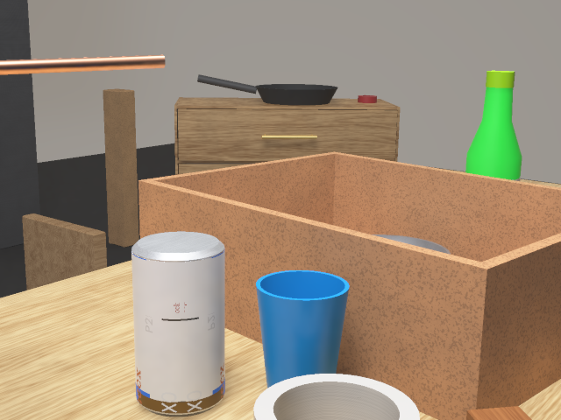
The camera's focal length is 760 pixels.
Of the cup at <301, 322> and the spot at pixel <9, 283>, the camera is farther from the spot at pixel <9, 283>.
Seen from the camera, of the spot at pixel <315, 225> and the can at <179, 322> the further one is the spot at pixel <315, 225>.
The spot at pixel <542, 211> appears at a camera distance of 776 millimetres.
The spot at pixel <366, 148> lies at roughly 2116 millimetres from the camera.
In the depth comparison of the spot at pixel <385, 226> and the spot at pixel <55, 64>, the closer one is the spot at pixel <55, 64>.
In this image, the depth of the spot at pixel <351, 236> is roughly 580 millimetres.
